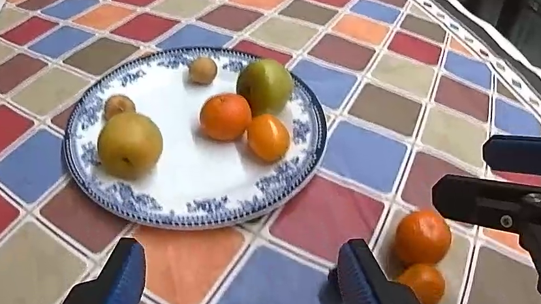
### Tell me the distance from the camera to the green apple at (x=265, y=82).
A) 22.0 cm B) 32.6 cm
B)

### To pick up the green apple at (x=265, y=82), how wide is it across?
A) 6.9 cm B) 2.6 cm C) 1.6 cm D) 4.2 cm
D)

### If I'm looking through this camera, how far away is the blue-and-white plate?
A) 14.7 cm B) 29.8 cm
B)

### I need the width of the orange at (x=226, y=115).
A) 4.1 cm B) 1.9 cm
A)

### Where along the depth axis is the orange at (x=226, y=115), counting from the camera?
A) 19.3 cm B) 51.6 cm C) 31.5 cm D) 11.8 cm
C)

